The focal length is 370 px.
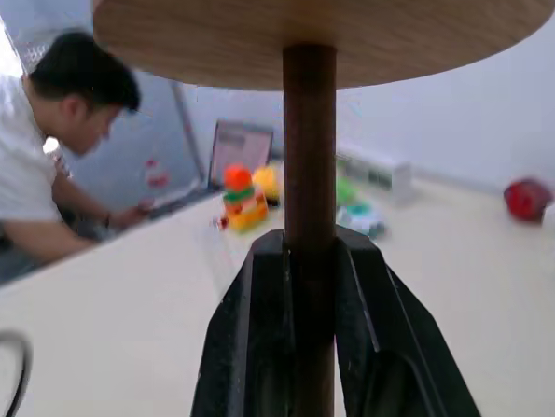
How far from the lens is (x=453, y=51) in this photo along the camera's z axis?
9.2 centimetres

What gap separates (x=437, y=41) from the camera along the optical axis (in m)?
0.085

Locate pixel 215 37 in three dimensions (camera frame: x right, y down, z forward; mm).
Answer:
(-13, -37, 78)

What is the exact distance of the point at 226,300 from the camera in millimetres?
71

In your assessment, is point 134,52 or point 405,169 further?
point 405,169

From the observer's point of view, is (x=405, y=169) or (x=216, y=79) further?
(x=405, y=169)

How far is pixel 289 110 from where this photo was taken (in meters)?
0.086

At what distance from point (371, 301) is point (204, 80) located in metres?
0.084

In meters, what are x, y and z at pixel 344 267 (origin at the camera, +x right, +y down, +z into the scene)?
(0.014, 0.012, 0.078)

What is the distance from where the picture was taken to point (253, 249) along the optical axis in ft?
0.265

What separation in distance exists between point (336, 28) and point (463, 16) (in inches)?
0.96

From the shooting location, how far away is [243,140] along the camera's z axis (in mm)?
1168

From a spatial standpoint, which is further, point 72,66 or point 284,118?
point 72,66

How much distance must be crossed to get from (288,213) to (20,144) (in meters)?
0.959

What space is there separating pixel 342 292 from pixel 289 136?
37mm

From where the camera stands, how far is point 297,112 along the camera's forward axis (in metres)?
0.085

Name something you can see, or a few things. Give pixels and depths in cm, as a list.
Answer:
- person [30,170]: 84.3 cm

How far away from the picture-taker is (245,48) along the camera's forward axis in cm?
8.5
